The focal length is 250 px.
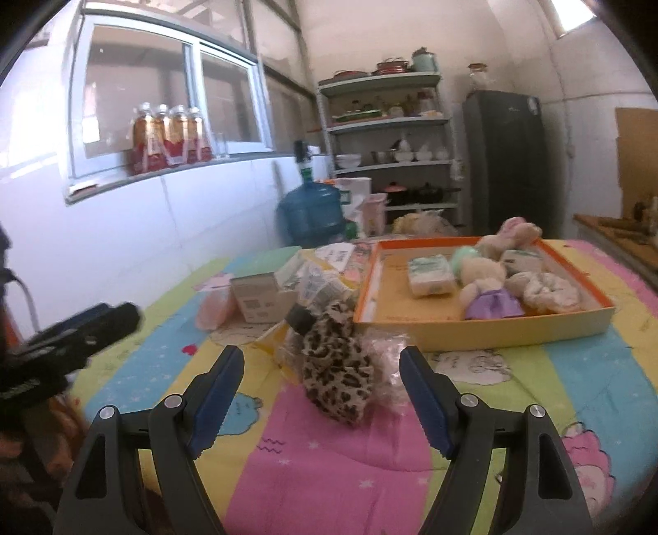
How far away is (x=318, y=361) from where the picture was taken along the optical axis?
0.535 feet

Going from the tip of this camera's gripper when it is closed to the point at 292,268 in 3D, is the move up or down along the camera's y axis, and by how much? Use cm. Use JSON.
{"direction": "up", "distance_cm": 5.2}

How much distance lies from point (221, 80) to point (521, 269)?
1222 millimetres

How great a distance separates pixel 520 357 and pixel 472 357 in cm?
5.0

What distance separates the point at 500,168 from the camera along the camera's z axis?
4.390ft

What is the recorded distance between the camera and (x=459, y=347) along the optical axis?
0.199 meters

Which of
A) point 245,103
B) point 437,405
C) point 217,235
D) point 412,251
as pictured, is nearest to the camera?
point 437,405

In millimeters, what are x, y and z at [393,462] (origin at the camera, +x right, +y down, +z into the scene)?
(45, 116, 129)

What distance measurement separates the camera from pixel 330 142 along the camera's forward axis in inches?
69.78

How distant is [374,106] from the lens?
180.2 cm

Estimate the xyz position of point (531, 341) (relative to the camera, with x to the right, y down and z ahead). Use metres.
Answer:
(0.196, 0.056, 0.174)

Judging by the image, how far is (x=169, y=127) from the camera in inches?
18.36

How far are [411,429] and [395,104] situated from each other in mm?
2364

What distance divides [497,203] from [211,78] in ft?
6.214

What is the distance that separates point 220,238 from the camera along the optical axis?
704 mm

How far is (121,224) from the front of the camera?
385mm

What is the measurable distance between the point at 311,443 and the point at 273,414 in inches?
1.76

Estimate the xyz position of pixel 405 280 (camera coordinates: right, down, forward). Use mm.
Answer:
(113, -2, 341)

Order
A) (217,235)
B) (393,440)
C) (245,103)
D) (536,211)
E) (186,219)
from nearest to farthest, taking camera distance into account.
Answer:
1. (393,440)
2. (186,219)
3. (217,235)
4. (245,103)
5. (536,211)

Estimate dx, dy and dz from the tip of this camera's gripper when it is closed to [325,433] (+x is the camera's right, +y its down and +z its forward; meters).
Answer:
(0.000, 0.074, 0.032)

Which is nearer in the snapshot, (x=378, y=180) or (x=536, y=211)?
(x=536, y=211)

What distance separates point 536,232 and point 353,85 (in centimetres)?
200.5

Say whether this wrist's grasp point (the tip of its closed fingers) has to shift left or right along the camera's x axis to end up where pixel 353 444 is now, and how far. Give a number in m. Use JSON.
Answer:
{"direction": "right", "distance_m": 0.020}

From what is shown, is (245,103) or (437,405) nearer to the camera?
(437,405)

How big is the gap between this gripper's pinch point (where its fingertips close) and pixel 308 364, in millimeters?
68

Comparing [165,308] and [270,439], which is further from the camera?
[165,308]

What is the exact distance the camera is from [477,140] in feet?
4.702
